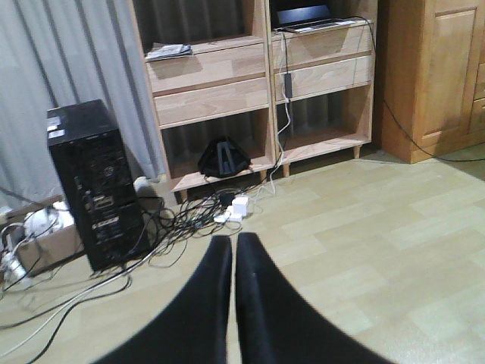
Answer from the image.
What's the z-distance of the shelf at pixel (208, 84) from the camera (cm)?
About 174.9 cm from the camera.

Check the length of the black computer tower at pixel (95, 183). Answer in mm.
I'd put the black computer tower at pixel (95, 183) at 772 mm.

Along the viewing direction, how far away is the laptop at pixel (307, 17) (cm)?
I'd estimate 194.2 cm.

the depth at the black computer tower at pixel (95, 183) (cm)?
It's roughly 143.2 cm from the lens.

